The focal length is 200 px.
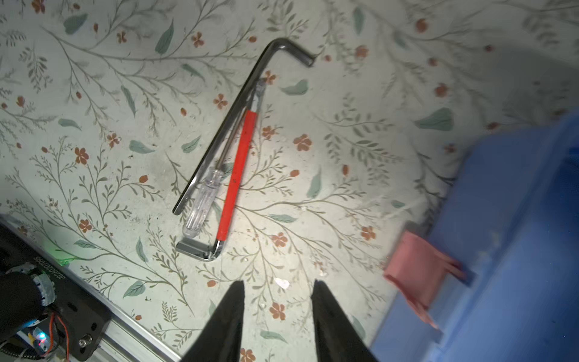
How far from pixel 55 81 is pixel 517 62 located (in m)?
0.463

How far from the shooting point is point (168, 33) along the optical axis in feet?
0.690

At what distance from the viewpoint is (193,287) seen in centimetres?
22.9

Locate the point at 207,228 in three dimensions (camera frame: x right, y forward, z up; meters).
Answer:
(-0.078, 0.222, -0.053)

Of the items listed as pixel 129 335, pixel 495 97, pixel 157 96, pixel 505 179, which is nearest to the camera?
pixel 505 179

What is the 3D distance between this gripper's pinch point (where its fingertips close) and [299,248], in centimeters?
11.9

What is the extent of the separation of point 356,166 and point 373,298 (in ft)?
0.411

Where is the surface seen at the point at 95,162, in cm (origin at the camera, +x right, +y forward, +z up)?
(-21.3, 23.4, 1.5)

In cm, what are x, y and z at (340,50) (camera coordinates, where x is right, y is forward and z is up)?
(5.7, 18.9, 11.0)

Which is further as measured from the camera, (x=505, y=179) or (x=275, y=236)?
(x=275, y=236)

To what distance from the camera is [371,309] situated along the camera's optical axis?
20.4 centimetres

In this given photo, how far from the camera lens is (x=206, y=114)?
0.696 ft

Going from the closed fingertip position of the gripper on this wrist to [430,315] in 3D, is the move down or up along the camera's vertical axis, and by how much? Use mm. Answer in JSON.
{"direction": "down", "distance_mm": 38}

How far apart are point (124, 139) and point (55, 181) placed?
0.353 feet

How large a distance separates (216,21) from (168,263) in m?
0.249

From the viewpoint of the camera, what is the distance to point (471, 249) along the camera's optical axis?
0.134m

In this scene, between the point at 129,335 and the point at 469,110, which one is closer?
the point at 469,110

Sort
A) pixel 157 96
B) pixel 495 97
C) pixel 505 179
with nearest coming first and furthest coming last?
pixel 505 179, pixel 495 97, pixel 157 96

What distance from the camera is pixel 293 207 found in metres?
0.207

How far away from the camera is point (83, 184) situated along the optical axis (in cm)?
23.8

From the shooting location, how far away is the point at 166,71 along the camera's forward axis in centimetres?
21.4

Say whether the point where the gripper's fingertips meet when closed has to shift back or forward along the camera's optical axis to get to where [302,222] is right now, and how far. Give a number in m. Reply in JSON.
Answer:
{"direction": "forward", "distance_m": 0.112}

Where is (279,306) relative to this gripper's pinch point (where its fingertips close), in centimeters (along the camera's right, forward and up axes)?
(0.1, 12.3, -8.0)

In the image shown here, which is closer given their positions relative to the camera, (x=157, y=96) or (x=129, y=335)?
(x=157, y=96)

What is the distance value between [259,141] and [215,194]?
71mm

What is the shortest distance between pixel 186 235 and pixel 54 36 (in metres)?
0.259

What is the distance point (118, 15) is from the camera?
8.51 inches
